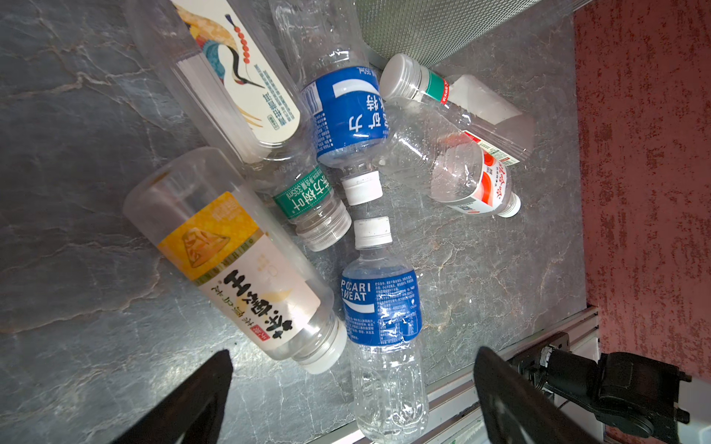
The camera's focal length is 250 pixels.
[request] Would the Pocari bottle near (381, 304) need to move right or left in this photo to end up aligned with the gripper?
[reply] left
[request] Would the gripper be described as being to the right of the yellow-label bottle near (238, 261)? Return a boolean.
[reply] True
